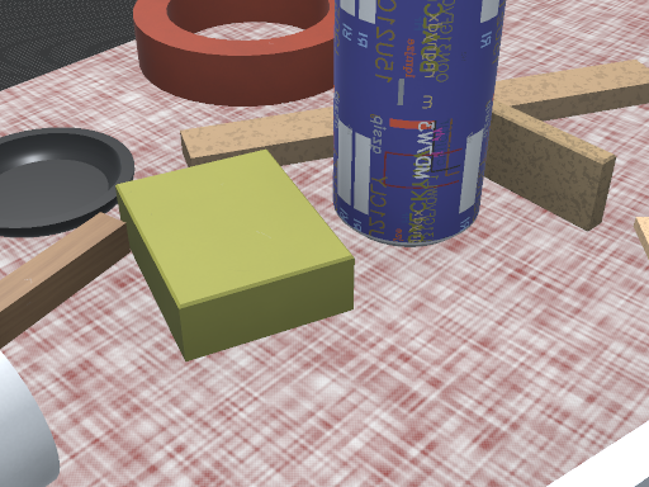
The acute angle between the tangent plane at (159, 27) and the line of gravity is 90°.
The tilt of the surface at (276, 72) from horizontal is 90°.
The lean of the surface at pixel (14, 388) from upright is 47°.
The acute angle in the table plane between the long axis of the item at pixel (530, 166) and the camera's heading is 41°.
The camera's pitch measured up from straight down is 53°.
